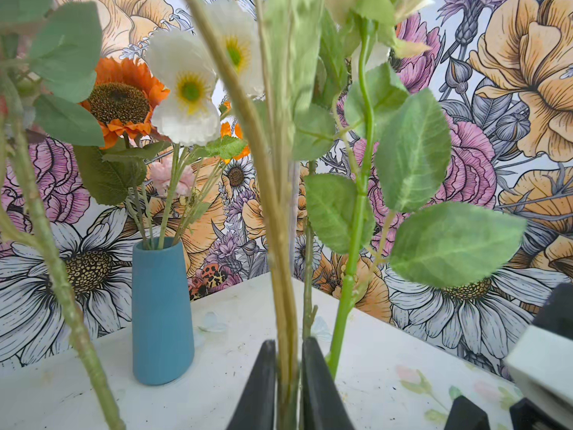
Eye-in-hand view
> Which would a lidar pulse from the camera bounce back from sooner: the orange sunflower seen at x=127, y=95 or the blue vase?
the orange sunflower
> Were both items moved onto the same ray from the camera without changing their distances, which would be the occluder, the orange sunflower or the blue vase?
the orange sunflower
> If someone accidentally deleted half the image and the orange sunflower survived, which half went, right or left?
right
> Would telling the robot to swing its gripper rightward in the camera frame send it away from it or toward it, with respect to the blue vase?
away from it
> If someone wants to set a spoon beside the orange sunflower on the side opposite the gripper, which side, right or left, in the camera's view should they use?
left
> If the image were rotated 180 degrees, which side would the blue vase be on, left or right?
right
